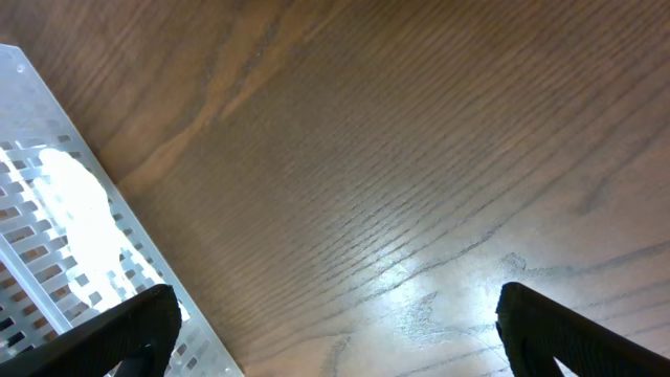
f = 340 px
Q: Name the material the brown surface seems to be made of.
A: Wood
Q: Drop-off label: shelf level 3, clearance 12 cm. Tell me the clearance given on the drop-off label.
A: The clearance on the label is 12 cm.
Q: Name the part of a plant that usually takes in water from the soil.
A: The roots
Q: I'd like the distance from the camera to the basket at pixel (63, 241). Use meters.
A: Somewhere near 0.210 m.
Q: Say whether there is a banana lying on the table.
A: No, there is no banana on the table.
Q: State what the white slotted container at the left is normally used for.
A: Holding and storing items
Q: the depth at point (403, 52)? Use meters.
A: 0.193 m.
